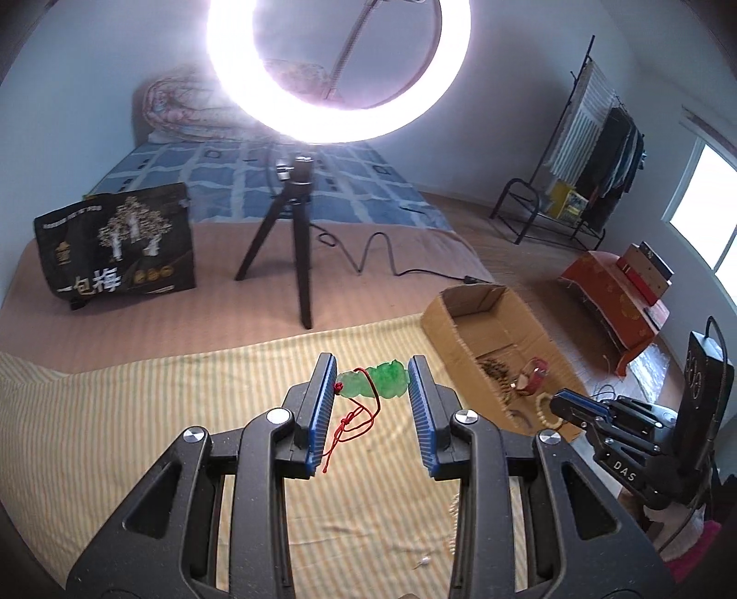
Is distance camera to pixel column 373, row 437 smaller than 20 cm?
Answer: no
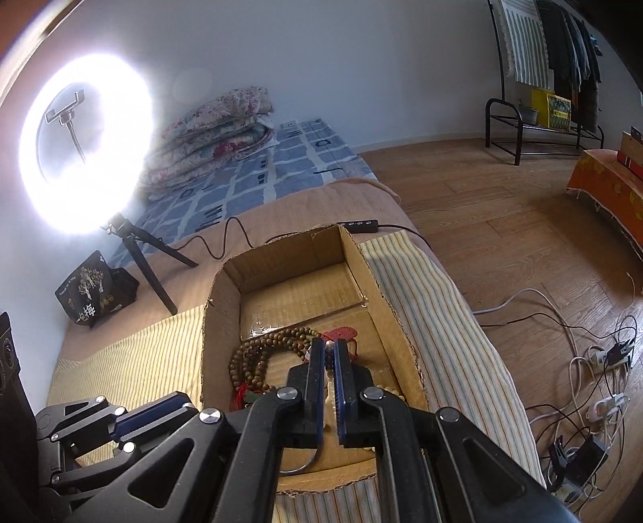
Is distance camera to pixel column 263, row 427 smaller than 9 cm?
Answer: yes
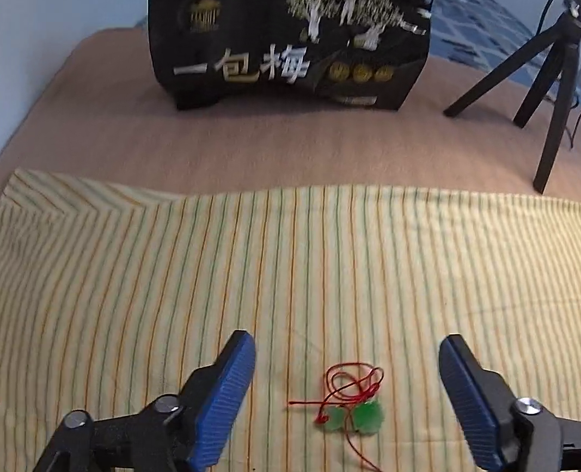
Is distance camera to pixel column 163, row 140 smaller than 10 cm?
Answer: no
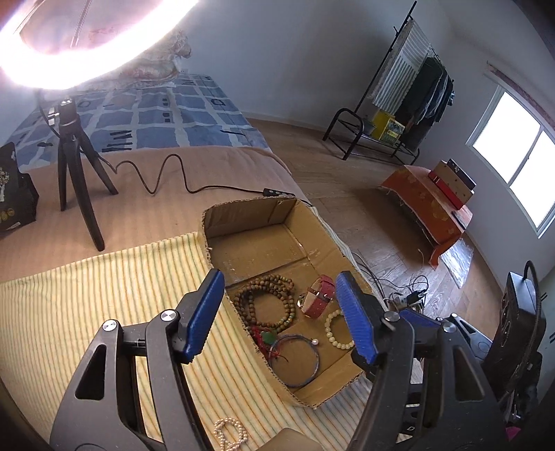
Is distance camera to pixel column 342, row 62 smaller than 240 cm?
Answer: yes
